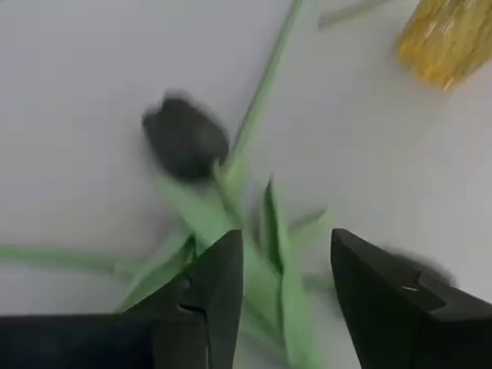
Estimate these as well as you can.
Question: Determine the physical width of the black bloom @ (185,137). Roughly is fine.
Answer: 4 cm.

